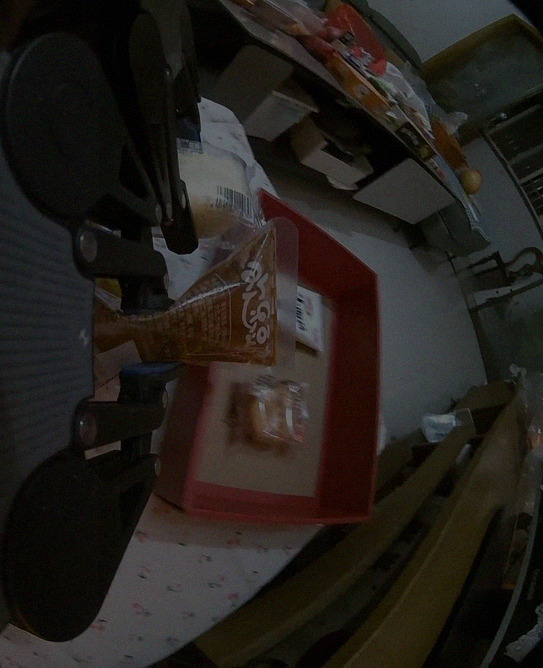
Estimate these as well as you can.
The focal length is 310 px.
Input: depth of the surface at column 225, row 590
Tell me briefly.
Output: Looks like 21 cm.
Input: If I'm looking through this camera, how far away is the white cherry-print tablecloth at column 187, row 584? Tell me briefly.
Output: It's 20 cm away.
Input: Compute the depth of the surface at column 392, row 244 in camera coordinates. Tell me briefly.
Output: That's 134 cm.
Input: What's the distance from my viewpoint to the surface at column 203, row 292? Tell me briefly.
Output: It's roughly 13 cm from the lens.
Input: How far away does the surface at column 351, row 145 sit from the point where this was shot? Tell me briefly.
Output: Close to 81 cm.
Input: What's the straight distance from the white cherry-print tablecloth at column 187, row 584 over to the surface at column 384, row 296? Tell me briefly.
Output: Close to 113 cm.
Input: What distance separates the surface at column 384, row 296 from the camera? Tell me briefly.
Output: It's roughly 111 cm from the lens.
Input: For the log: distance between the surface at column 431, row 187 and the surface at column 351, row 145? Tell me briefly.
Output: The distance is about 42 cm.
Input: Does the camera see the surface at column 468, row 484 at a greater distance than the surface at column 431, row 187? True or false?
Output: false
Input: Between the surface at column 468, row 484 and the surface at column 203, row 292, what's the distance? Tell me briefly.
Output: 41 cm
